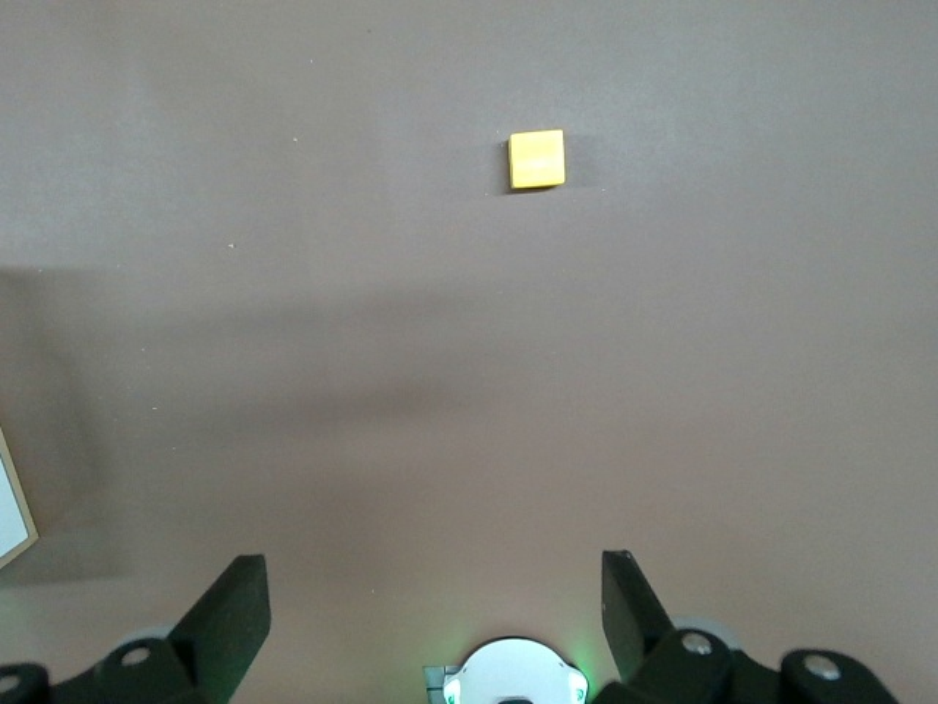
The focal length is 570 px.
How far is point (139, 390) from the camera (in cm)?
65.7
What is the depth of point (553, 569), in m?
0.704
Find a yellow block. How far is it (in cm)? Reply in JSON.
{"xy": [535, 153], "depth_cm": 55.4}
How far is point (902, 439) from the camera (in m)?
0.643
